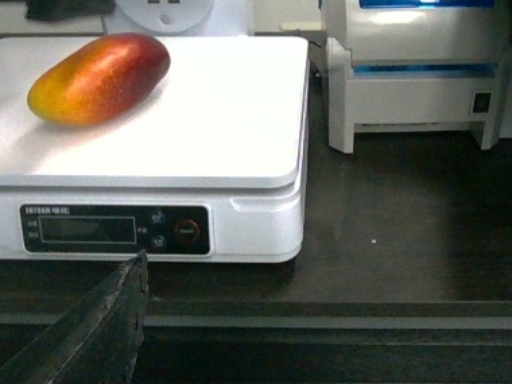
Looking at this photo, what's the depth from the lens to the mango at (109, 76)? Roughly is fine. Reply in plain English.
In camera coordinates, the mango at (109, 76) has a depth of 40 centimetres.
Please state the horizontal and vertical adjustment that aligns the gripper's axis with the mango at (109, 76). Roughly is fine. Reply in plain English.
The in-plane displacement from the gripper axis to the mango at (109, 76) amounts to 16 centimetres left and 9 centimetres down.
